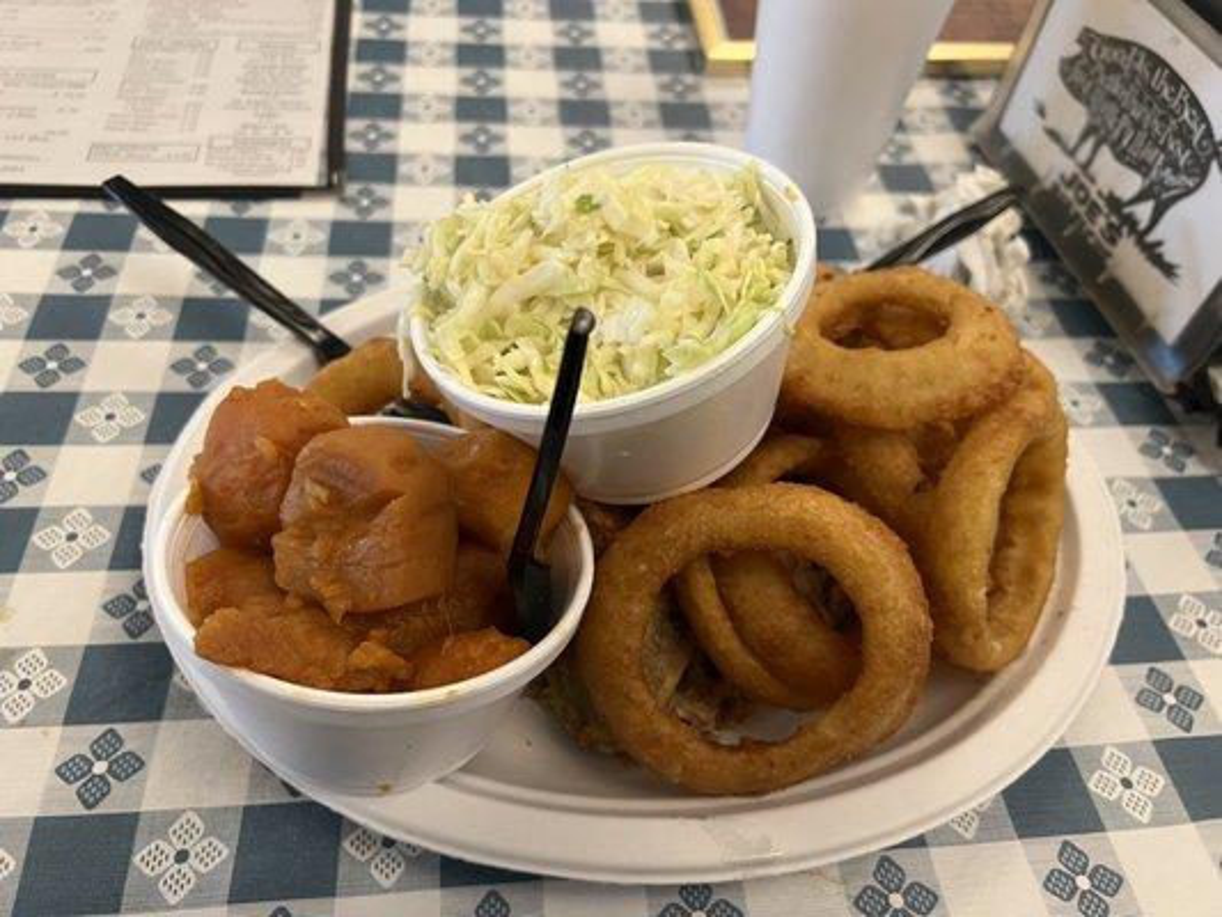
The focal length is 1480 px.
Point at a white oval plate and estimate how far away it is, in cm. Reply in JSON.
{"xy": [727, 835], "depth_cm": 39.0}
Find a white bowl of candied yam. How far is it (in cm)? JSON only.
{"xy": [356, 583], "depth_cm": 35.7}
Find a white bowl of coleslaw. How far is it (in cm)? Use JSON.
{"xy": [668, 404], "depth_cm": 38.3}
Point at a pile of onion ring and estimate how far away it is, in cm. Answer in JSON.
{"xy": [835, 544], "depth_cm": 41.1}
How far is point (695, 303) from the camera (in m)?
0.402
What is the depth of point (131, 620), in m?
0.448
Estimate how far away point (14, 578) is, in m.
0.456
